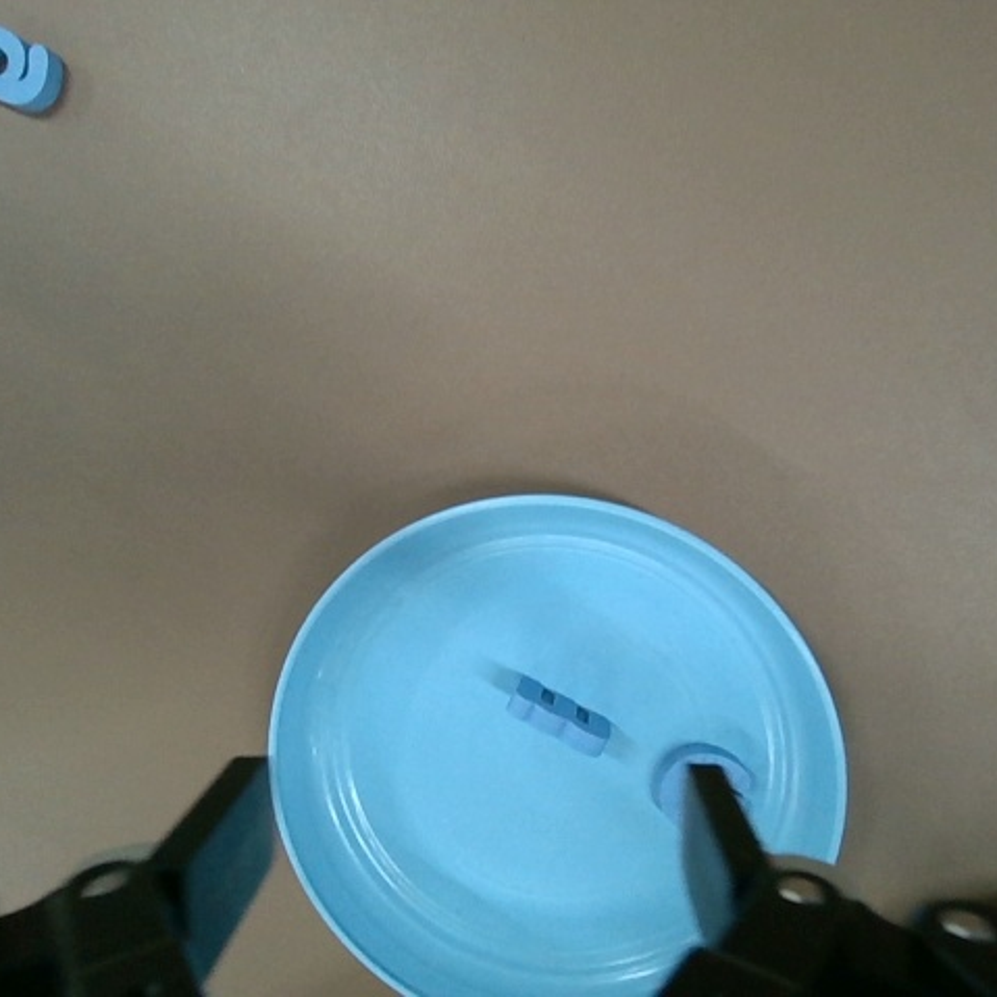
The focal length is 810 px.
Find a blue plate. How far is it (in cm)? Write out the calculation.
Position in the image: (342, 873)
Edge pixels: (269, 746), (844, 746)
Apparent span = 844 - 269 = 575 px
Actual span ≈ 19.4 cm
Distance = focal length × actual span / apparent span = 810 × 19.4 / 575 = 27.3 cm
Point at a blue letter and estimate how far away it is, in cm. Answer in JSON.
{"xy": [556, 708], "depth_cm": 28.5}
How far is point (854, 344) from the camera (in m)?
0.268
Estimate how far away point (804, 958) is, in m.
0.094
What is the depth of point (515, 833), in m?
0.300
